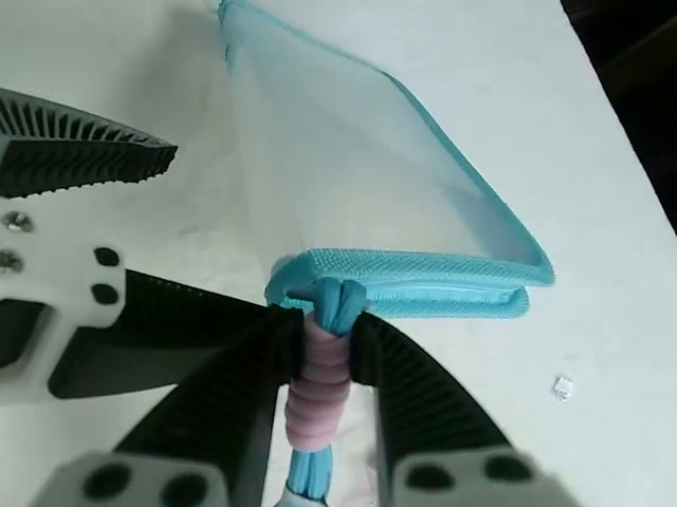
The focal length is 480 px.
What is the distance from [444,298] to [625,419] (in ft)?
0.748

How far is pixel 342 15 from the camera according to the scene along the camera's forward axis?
0.323 metres

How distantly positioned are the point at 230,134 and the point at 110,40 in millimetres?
86

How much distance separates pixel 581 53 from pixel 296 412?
0.365 m

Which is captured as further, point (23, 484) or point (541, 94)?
point (541, 94)

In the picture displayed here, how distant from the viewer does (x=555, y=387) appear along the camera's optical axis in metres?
0.325

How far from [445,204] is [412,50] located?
0.371ft

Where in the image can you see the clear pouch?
[349,160]

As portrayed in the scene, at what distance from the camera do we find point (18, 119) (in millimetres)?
149

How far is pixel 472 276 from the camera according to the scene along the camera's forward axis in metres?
0.191

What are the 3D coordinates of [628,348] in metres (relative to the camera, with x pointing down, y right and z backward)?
(0.068, 0.199, -0.344)

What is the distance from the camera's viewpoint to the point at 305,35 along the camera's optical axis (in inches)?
12.35

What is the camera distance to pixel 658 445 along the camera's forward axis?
1.113ft

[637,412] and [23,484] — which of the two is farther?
[637,412]

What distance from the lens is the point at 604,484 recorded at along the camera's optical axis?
32.4 centimetres

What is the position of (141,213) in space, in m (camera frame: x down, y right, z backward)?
(-0.023, -0.120, -0.274)

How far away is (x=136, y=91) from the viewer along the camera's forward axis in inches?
11.06
